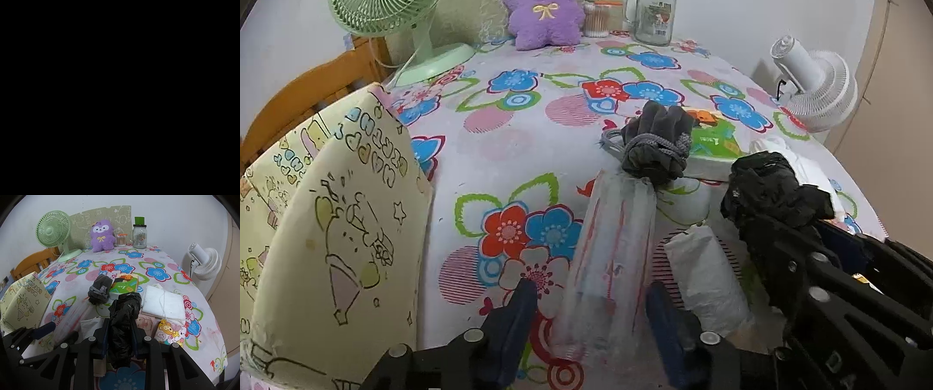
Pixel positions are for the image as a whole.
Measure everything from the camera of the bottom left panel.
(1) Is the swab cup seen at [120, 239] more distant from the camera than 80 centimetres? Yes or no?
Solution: No.
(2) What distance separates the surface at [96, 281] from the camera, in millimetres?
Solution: Around 174 millimetres.
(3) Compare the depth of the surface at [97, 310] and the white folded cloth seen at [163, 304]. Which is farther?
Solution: The surface at [97, 310].
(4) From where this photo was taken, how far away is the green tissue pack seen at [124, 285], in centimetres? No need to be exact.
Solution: Around 19 centimetres.
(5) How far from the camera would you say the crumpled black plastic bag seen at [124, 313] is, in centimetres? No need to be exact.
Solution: Around 11 centimetres.
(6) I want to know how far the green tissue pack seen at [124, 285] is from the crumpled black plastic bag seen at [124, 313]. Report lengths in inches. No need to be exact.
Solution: Around 4 inches.
